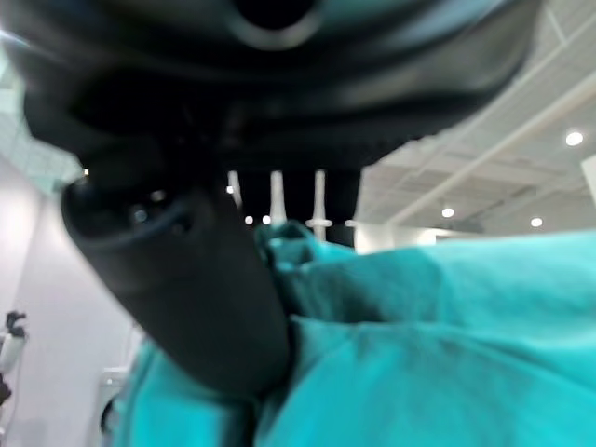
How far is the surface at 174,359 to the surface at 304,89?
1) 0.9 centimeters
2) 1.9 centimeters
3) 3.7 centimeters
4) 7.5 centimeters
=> 4
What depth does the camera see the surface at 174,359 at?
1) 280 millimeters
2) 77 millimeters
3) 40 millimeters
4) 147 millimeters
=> 2
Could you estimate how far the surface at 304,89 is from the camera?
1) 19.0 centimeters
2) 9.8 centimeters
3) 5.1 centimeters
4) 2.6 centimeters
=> 3
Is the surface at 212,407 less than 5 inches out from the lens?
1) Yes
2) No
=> 1
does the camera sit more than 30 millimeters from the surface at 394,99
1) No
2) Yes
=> 2
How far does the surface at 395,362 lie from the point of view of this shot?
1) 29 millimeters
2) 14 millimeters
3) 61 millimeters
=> 3
